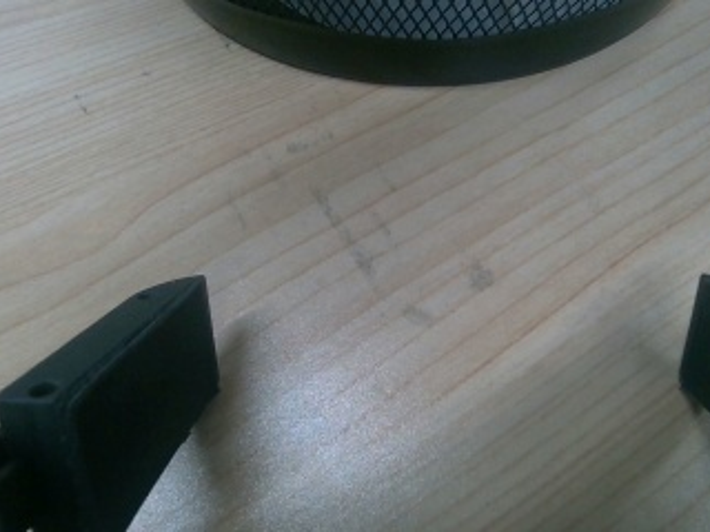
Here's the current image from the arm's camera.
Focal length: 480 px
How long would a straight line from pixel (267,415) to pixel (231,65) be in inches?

3.0

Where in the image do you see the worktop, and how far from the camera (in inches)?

(393,366), 3.2 inches

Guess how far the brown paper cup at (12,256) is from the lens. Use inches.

not in view

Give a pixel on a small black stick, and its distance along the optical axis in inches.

no small black stick in this image

